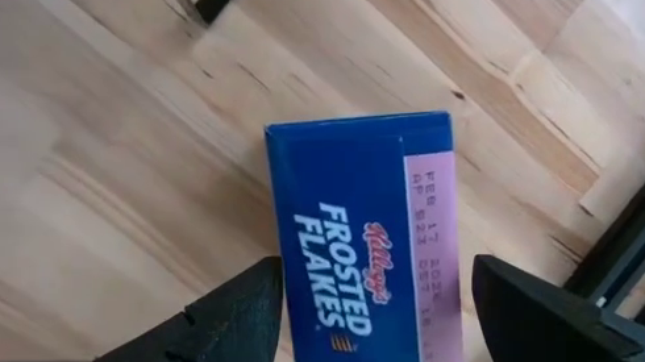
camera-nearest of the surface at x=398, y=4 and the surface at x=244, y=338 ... The surface at x=244, y=338
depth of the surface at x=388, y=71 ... 0.217 meters
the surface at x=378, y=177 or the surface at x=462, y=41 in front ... The surface at x=378, y=177
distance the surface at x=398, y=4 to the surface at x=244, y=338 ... 0.188 meters
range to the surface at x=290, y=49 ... 0.210 meters
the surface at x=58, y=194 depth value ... 0.203 meters
